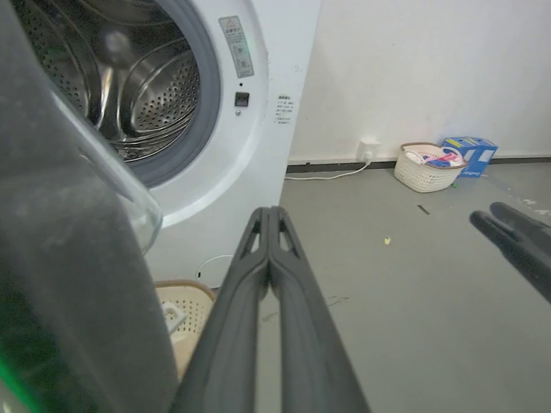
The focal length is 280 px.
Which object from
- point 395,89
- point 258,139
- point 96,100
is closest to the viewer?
point 258,139

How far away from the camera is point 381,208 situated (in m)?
1.14

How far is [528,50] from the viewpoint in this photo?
1266 mm

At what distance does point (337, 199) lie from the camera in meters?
1.15

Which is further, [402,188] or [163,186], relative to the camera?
[402,188]

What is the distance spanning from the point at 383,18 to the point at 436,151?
2.346ft

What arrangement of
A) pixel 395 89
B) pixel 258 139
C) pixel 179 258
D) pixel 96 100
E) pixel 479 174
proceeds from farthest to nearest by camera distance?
1. pixel 479 174
2. pixel 395 89
3. pixel 96 100
4. pixel 179 258
5. pixel 258 139

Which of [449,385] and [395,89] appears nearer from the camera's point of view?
[449,385]

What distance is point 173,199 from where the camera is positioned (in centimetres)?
50.3

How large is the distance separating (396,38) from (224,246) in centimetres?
100.6

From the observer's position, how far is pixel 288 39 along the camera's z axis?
1.272ft

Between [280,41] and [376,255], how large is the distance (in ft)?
2.42

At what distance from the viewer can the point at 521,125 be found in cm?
161.7

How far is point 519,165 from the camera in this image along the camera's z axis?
181.1cm

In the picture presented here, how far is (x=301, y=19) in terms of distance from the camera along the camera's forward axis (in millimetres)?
377

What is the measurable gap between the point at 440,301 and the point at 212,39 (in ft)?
2.85

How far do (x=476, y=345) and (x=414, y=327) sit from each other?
163 mm

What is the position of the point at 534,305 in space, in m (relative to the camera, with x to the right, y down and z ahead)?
(0.799, 0.307, 0.832)

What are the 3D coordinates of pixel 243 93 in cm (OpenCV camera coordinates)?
(-5.1, -17.5, 43.0)

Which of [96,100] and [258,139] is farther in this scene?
[96,100]

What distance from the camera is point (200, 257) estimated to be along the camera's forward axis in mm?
595

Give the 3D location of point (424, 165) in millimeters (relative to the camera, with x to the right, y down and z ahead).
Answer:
(668, -184, 1244)

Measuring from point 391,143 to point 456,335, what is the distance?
2.960 ft
